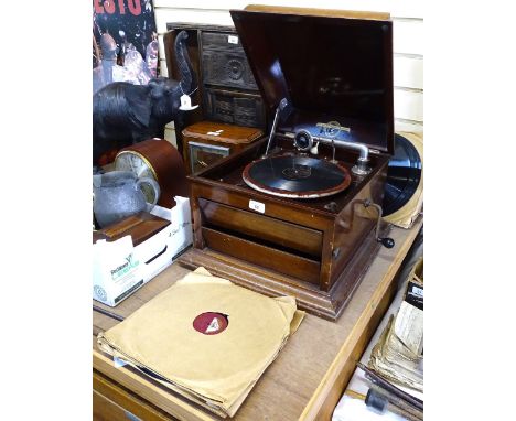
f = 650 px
[INFO] line length the open hinged lid near (x=323, y=72) to the carved elephant figurine near (x=139, y=107) (feet): 2
[INFO] foreground pick, the surface at (x=239, y=17) vs the carved elephant figurine near (x=139, y=107): surface at (x=239, y=17)
[INFO] measured depth of the open hinged lid near (x=323, y=72) (feet): 6
